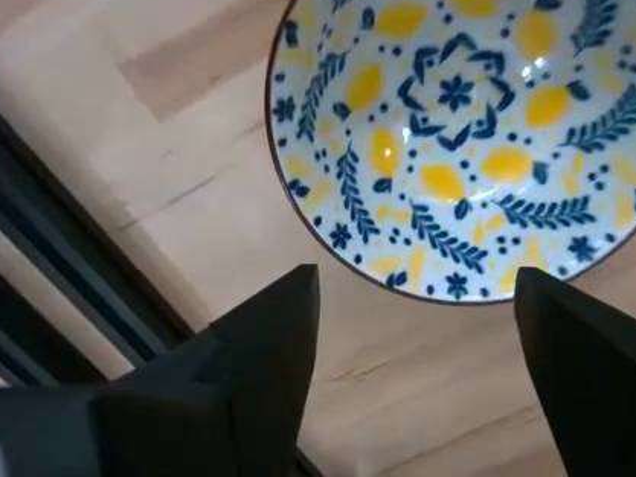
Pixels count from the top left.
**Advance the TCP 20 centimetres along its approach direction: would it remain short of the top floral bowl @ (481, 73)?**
No

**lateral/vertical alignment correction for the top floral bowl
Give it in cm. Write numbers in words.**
Right by two centimetres / up by four centimetres

